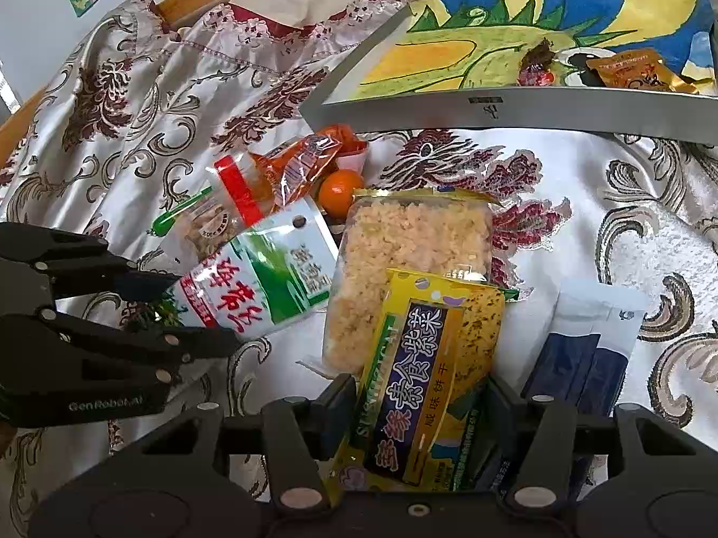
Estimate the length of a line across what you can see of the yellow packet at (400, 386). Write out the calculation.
True span ~ 4.1 cm
Edges: (361, 376), (473, 406)
Apparent span = sqrt((473 - 361)**2 + (406 - 376)**2) = 116 px
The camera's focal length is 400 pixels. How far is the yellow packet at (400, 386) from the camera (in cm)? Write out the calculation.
Distance = focal length * true span / apparent span = 400 * 4.1 / 116 = 14.1 cm
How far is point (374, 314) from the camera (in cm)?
18.7
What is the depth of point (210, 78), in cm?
44.6
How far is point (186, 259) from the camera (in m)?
0.262
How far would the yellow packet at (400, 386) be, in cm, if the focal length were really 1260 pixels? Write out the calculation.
Distance = focal length * true span / apparent span = 1260 * 4.1 / 116 = 44.5 cm
